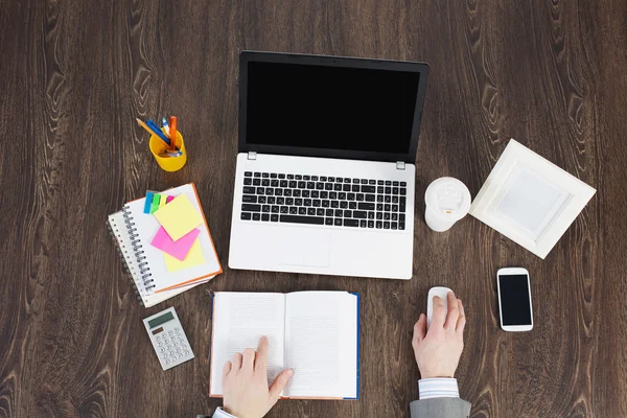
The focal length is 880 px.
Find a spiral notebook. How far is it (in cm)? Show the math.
Position in the image: (154, 258)
Opposite edges: (122, 209), (191, 286)
Size in pixels = sqrt((191 - 122)^2 + (286 - 209)^2) = 103 px
Actual size: about 21.5 cm
Depth = focal length * actual size / size in pixels = 880 * 21.5 / 103 = 183.7 cm
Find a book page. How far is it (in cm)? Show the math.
Position in the image: (322, 344)
Opposite edges: (319, 292), (324, 396)
Size in pixels = sqrt((324 - 319)^2 + (396 - 292)^2) = 104 px
Actual size: about 21.3 cm
Depth = focal length * actual size / size in pixels = 880 * 21.3 / 104 = 180.2 cm
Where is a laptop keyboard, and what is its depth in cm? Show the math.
Position in the image: (324, 201)
Opposite edges: (242, 196), (403, 205)
Size in pixels = sqrt((403 - 242)^2 + (205 - 196)^2) = 161 px
Actual size: about 33.8 cm
Depth = focal length * actual size / size in pixels = 880 * 33.8 / 161 = 184.7 cm
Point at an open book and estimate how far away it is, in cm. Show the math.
Position in the image: (293, 339)
Opposite edges: (213, 322), (358, 353)
Size in pixels = sqrt((358 - 213)^2 + (353 - 322)^2) = 148 px
Actual size: about 30.4 cm
Depth = focal length * actual size / size in pixels = 880 * 30.4 / 148 = 180.8 cm
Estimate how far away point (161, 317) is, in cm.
181.4
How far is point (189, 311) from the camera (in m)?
1.826
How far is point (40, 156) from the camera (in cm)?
191.0
